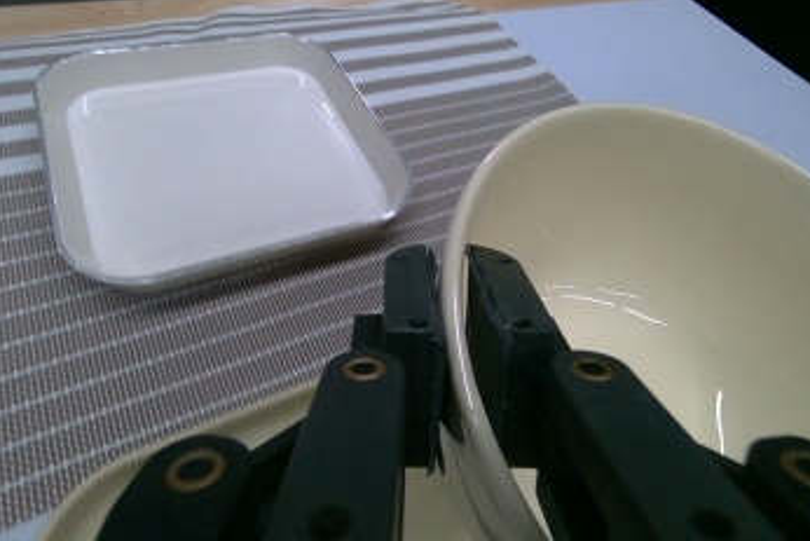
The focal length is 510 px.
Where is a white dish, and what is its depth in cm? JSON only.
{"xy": [225, 160], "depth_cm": 25.4}
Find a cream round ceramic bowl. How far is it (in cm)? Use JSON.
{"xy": [708, 265], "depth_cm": 12.6}
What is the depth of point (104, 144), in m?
0.246
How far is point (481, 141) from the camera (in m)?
0.301
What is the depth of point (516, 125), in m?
0.318
